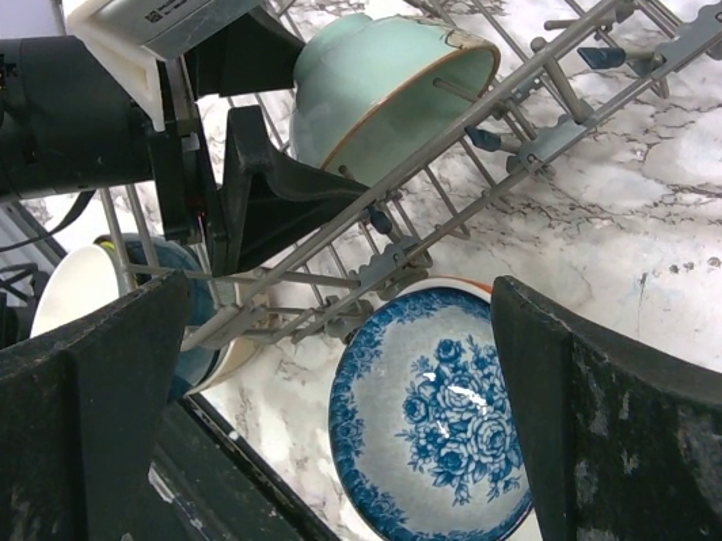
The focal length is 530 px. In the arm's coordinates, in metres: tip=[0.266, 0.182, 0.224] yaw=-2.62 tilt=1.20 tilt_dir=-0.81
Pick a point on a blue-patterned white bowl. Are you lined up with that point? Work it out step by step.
Blue-patterned white bowl: at (426, 453)
Spot straight below the gripper: (532, 327)
Gap right in the image: about -0.048 m
Gap up in the image: about -0.068 m
Image right, in the arm's axes = (cos(yaw), sin(yaw)) = (cos(-2.62), sin(-2.62)) = (-0.867, -0.498)
Image up, in the arm's axes = (-sin(yaw), cos(yaw)) = (0.498, -0.867)
Move = gap right * image right + gap up * image up = -0.048 * (-0.867, -0.498) + (-0.068) * (0.498, -0.867) = (0.008, 0.083) m
Goal = tip + move = (0.266, 0.182) + (0.008, 0.083) = (0.274, 0.265) m
Length of the move = sqrt(0.008^2 + 0.083^2) = 0.083 m
Lined up (within 0.02 m)? 0.083 >= 0.02, so no
